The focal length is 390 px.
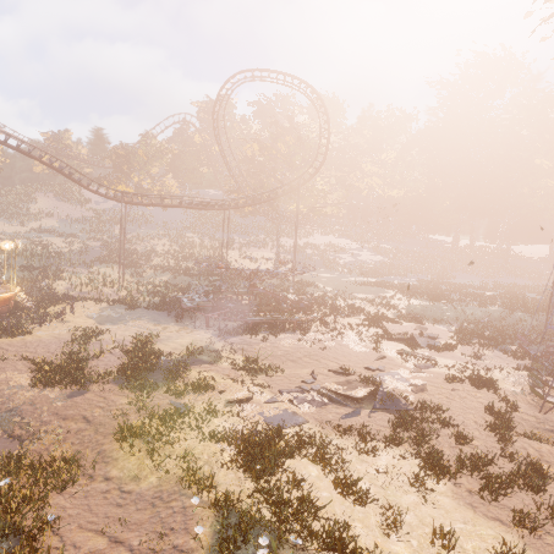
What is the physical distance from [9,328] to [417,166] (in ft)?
239

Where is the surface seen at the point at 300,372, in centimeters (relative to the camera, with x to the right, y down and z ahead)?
(118, 485, 2067)

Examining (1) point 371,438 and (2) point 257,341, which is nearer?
(1) point 371,438

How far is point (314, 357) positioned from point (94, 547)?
15052 millimetres

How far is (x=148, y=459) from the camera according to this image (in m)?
11.8

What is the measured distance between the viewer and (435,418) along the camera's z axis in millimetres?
15942

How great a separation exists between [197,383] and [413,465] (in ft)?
28.8

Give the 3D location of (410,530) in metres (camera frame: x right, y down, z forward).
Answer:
(3.36, 6.36, 10.52)

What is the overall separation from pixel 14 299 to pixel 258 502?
29.8m

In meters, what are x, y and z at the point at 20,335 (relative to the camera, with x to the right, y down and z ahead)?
(-14.90, 3.34, 22.61)

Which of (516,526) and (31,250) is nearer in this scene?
(516,526)

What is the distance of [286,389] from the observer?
18172 millimetres

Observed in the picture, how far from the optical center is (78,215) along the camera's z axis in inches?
2614

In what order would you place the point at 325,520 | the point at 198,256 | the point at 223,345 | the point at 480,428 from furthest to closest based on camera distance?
the point at 198,256, the point at 223,345, the point at 480,428, the point at 325,520

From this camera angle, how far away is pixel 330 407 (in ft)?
55.5

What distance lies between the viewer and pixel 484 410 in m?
17.3

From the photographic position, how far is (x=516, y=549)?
33.3ft

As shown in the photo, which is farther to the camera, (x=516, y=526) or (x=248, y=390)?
(x=248, y=390)

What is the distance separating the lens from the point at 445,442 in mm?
14868

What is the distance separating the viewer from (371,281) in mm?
47747

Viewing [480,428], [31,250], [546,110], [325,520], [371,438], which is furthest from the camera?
[546,110]

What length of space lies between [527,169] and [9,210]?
3389 inches

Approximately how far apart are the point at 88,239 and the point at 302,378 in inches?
1893
